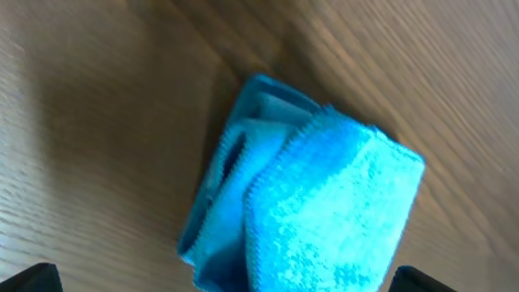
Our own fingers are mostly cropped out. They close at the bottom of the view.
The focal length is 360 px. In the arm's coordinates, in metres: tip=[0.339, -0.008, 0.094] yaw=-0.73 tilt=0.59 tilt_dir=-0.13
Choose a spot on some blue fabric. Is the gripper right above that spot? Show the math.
Blue fabric: at (295, 227)
Spot straight below the gripper: (121, 195)
Gap right in the picture ≈ 0.085 m
Gap up in the picture ≈ -0.018 m
Picture right, in the arm's axes = (cos(yaw), sin(yaw)) = (cos(-0.73), sin(-0.73)) = (0.745, -0.667)
Picture up, in the arm's axes = (-sin(yaw), cos(yaw)) = (0.667, 0.745)
Move = gap right × picture right + gap up × picture up = 0.085 × (0.745, -0.667) + (-0.018) × (0.667, 0.745) = (0.051, -0.070) m
Goal = tip + move = (0.339, -0.008) + (0.051, -0.070) = (0.390, -0.078) m
Distance to move = √(0.051² + (-0.070)²) = 0.087 m
Lined up (within 0.02 m)? 0.087 ≥ 0.02, so no
